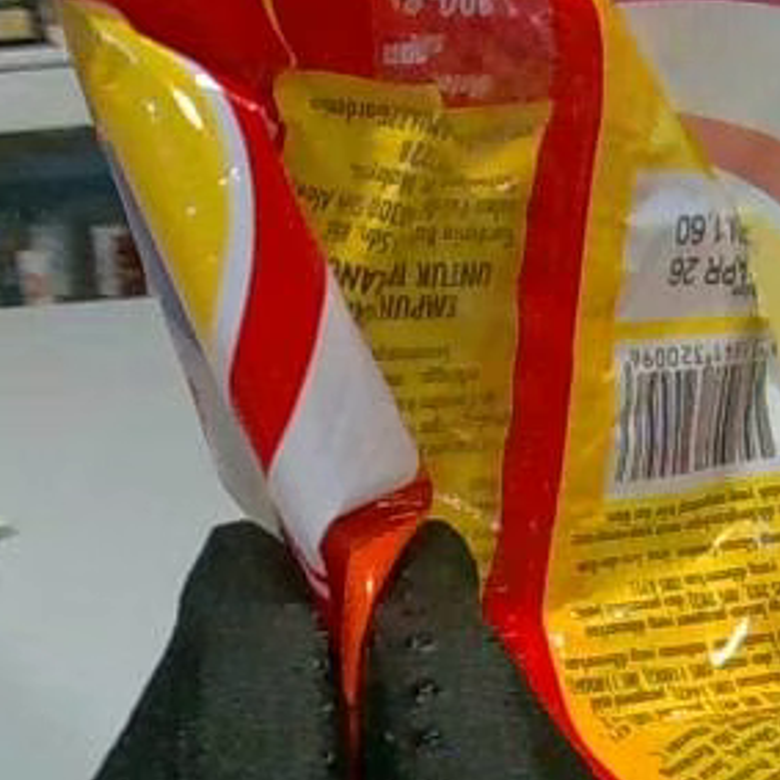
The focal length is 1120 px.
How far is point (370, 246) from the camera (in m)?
0.117
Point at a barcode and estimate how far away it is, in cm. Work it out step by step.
Position in the image: (690, 417)
Opposite edges: (691, 367), (696, 472)
Apparent span = sqrt((696 - 691)**2 + (472 - 367)**2) = 105 px
Actual span ~ 1.3 cm
Distance from the camera = focal length * actual span / apparent span = 1120 * 1.3 / 105 = 13.9 cm
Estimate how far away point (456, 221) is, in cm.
12.2
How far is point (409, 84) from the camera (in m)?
0.112
